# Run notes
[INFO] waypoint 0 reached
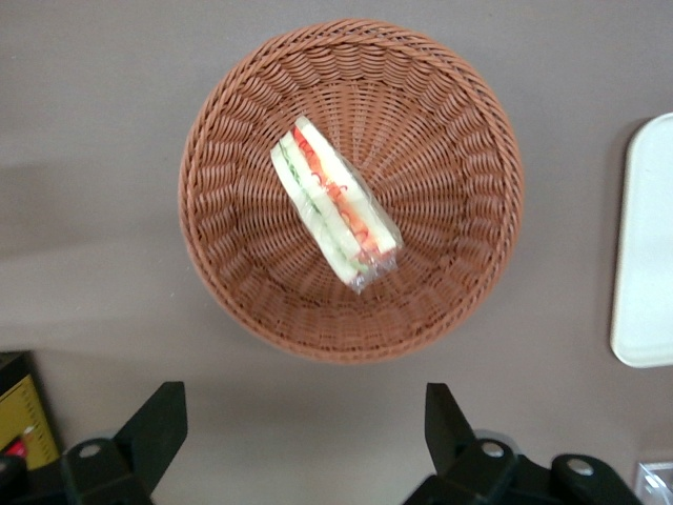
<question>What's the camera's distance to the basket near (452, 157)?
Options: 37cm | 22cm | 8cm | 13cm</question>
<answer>37cm</answer>
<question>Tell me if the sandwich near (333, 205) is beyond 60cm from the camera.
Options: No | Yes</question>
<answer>No</answer>
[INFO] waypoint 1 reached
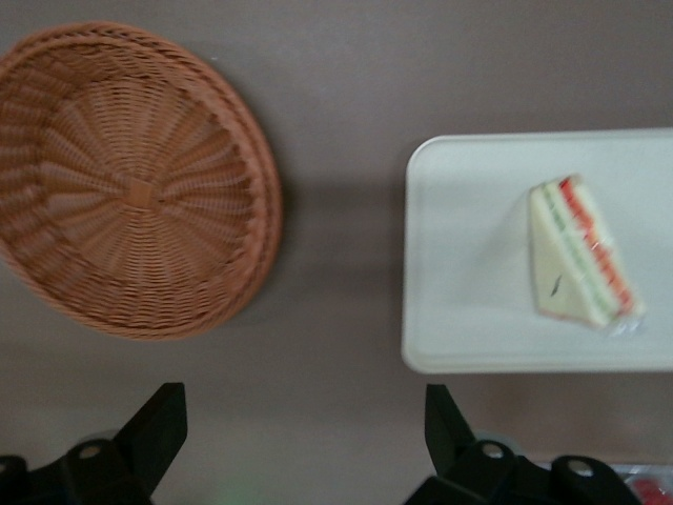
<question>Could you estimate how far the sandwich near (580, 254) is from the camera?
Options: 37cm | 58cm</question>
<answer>37cm</answer>
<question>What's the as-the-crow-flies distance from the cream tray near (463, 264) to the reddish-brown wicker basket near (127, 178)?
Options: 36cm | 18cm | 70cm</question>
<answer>36cm</answer>
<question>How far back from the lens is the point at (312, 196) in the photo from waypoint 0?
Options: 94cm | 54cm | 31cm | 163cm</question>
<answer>31cm</answer>
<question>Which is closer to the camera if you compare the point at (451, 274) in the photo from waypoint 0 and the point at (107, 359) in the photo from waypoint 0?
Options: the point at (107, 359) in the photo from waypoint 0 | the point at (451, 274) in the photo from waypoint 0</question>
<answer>the point at (451, 274) in the photo from waypoint 0</answer>
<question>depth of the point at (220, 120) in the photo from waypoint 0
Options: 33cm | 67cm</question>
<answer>33cm</answer>
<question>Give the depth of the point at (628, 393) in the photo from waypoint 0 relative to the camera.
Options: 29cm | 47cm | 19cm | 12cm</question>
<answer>47cm</answer>
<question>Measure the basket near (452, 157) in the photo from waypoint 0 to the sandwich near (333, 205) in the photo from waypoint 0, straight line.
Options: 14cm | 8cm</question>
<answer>14cm</answer>
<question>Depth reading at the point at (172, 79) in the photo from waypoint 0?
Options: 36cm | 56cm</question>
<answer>36cm</answer>
